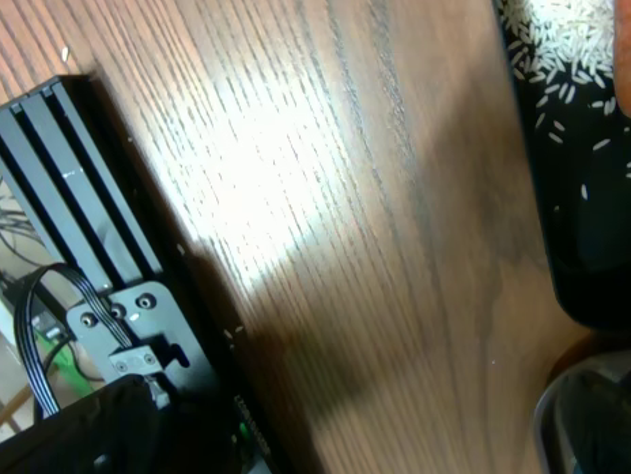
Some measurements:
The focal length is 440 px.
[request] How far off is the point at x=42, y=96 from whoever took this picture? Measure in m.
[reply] 0.223 m
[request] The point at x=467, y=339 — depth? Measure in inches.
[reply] 9.2 in
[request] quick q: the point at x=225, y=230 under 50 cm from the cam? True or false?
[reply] true
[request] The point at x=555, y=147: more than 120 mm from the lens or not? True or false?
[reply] true
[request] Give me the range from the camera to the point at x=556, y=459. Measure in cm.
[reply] 23.3 cm
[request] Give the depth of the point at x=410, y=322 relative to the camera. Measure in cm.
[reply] 23.9 cm
